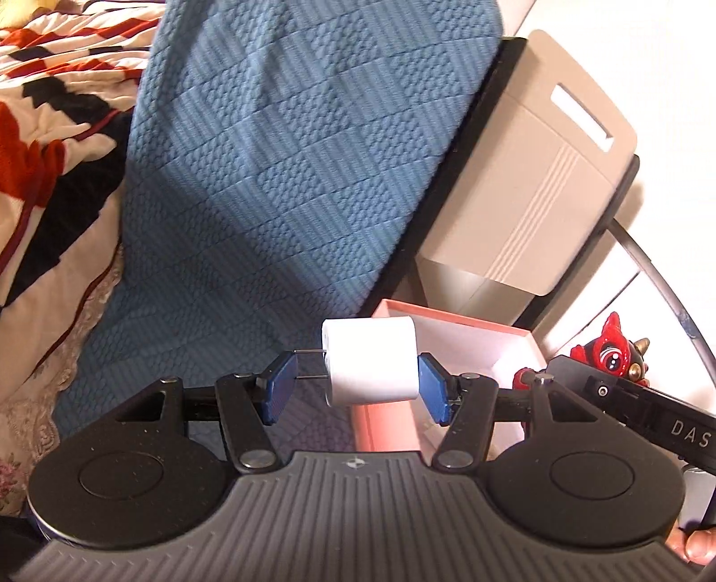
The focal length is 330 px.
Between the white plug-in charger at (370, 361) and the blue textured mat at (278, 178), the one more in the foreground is the white plug-in charger.
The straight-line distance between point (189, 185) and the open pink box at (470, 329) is 0.439 m.
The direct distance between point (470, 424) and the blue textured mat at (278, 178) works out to 0.332 m.
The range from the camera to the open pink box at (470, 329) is 0.493 m.
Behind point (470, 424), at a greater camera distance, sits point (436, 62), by 0.208 m.
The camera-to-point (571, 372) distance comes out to 0.146 m.
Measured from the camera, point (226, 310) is 0.443 m away.
